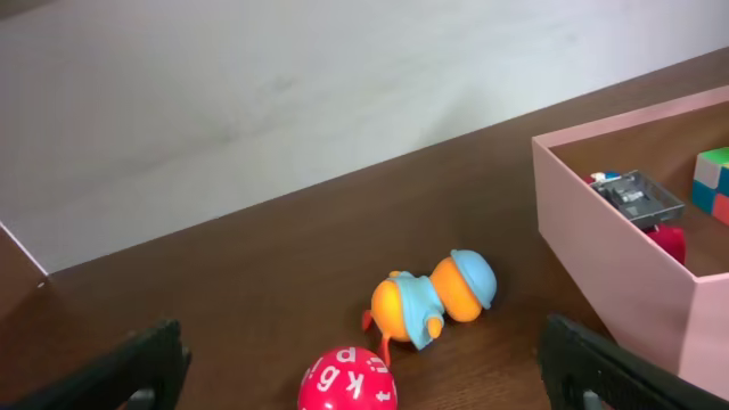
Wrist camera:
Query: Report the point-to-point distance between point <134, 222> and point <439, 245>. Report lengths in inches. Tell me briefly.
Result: ~20.6 in
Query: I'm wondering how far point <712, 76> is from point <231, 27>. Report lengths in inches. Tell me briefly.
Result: About 27.7 in, straight-line.
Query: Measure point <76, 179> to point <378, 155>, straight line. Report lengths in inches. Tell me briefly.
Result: Just about 19.0 in.
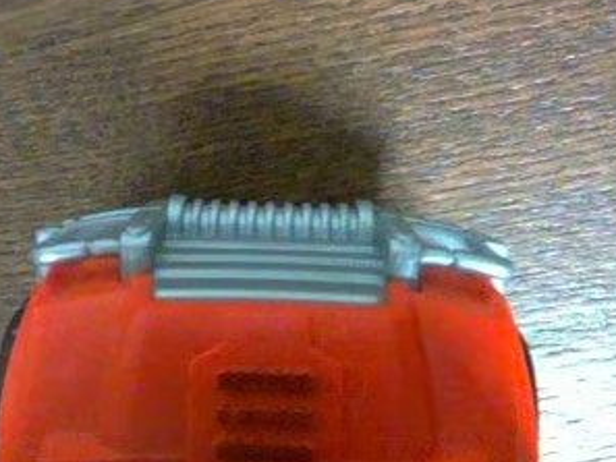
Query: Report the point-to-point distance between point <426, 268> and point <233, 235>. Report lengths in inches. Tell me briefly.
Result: ~0.9 in
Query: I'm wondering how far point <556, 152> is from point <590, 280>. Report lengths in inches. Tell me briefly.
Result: About 0.8 in, straight-line.
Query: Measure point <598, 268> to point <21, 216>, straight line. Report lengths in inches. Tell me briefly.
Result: Just about 3.4 in.
